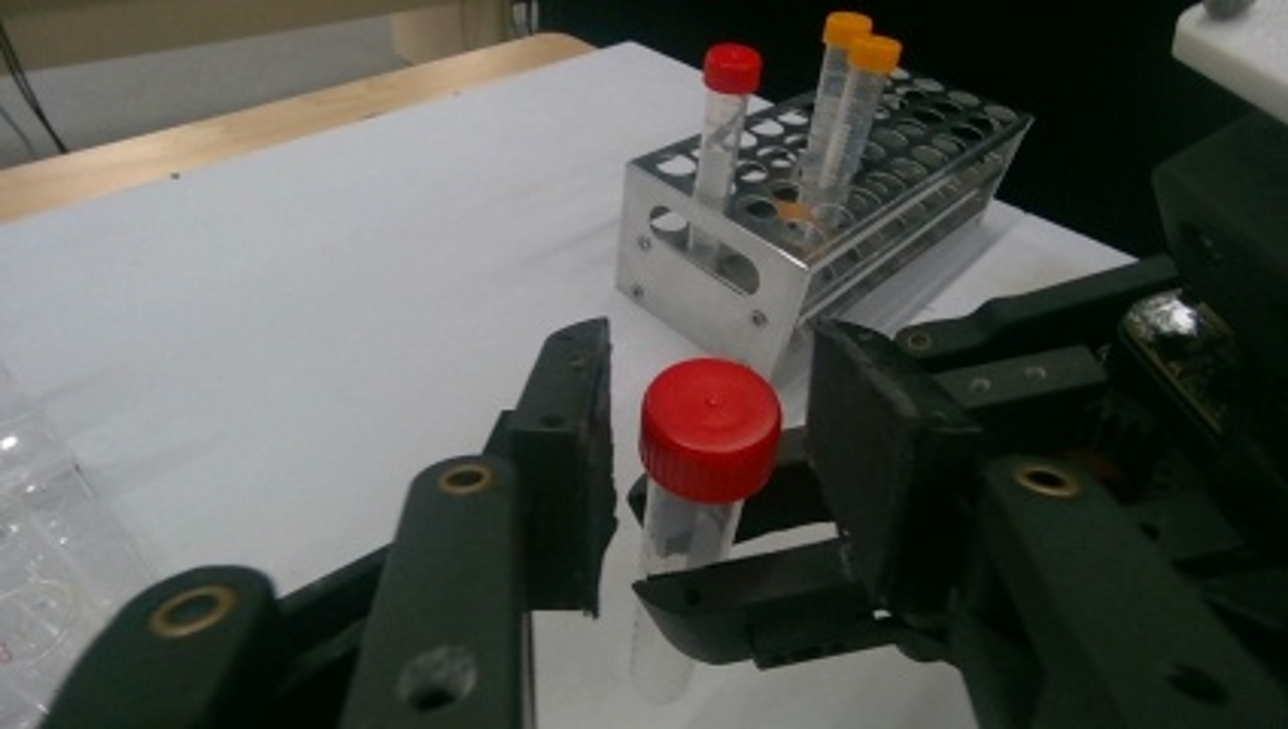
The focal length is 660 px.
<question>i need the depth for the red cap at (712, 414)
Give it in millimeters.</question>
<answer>102</answer>
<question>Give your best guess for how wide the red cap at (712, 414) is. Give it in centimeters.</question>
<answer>2.1</answer>
